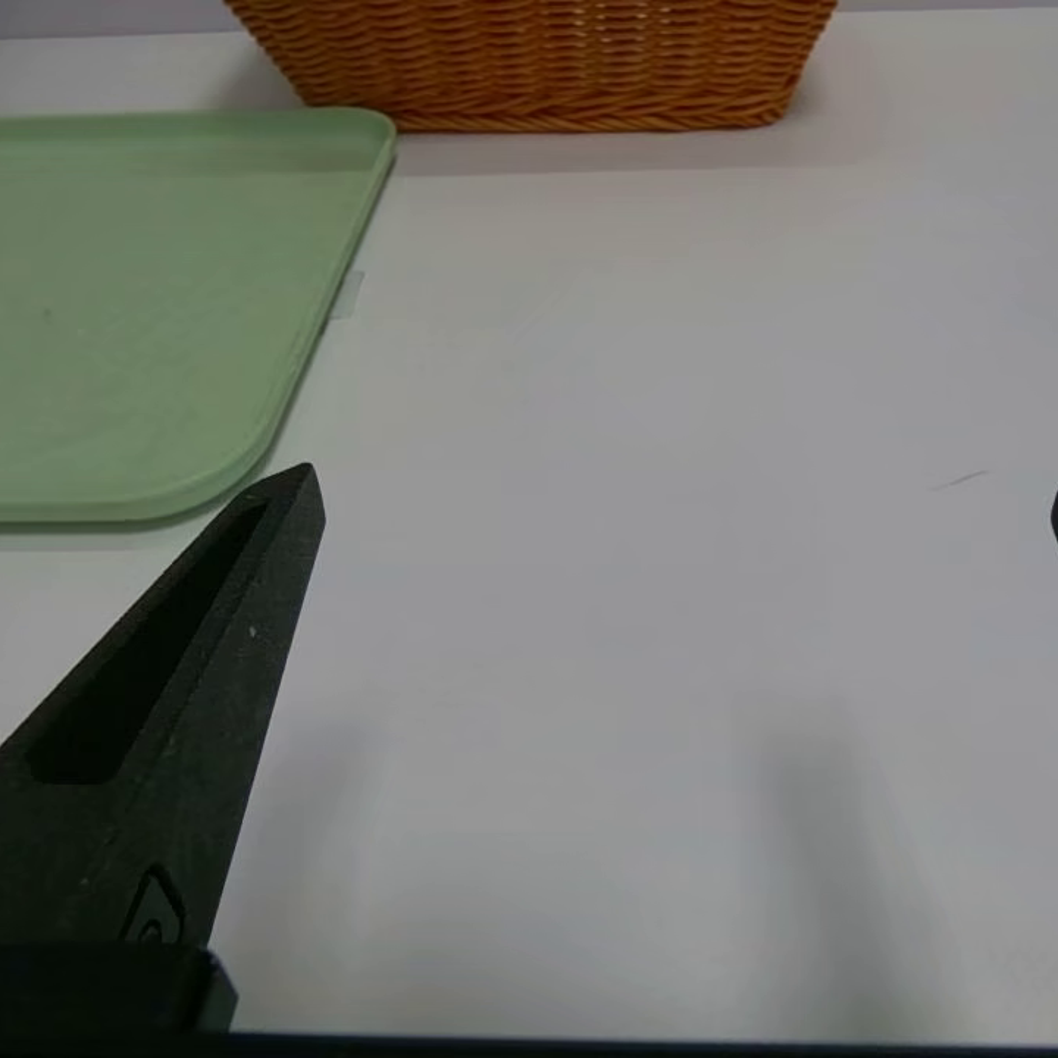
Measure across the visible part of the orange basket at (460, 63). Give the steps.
Real size ≈ 23.1 cm
Edge pixels: (278, 66), (803, 66)
Size in pixels = 803 - 278 = 525 px
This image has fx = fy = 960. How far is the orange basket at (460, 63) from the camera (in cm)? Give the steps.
Distance from the camera = focal length × real size / size in pixels = 960 × 23.1 / 525 = 42.2 cm
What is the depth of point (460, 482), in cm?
27.2
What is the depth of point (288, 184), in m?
0.408
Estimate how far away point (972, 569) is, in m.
0.241
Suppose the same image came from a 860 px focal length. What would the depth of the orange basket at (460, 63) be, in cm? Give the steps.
Distance from the camera = focal length × real size / size in pixels = 860 × 23.1 / 525 = 37.8 cm
